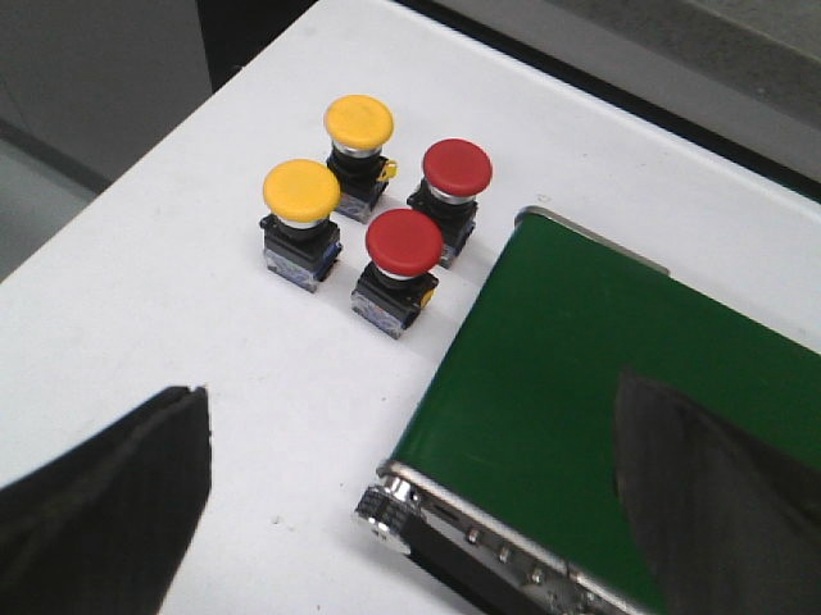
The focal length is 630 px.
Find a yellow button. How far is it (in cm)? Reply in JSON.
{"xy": [357, 118], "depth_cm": 34.3}
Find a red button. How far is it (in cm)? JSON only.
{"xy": [403, 240], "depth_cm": 30.6}
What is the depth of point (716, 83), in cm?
43.6
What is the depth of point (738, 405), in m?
0.291
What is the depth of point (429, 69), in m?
0.477
